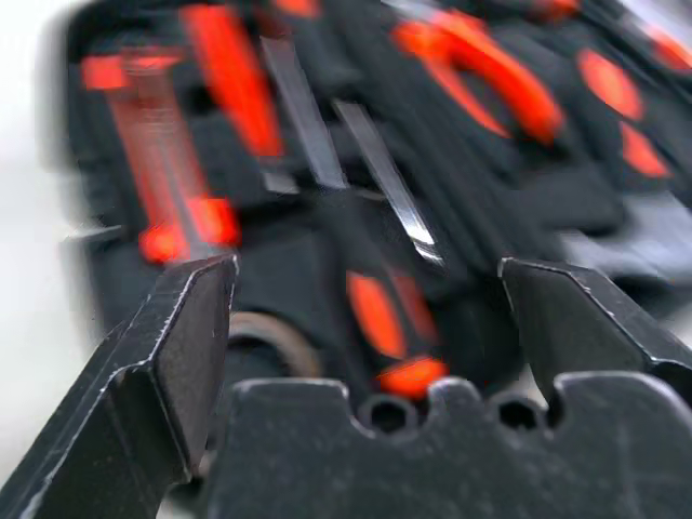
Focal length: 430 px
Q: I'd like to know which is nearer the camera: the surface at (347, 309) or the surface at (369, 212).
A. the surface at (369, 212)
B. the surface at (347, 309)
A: B.
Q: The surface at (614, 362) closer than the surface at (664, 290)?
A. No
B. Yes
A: B.
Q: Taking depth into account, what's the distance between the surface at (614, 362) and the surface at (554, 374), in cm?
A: 1.7 cm
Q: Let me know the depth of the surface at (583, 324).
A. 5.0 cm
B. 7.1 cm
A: B.
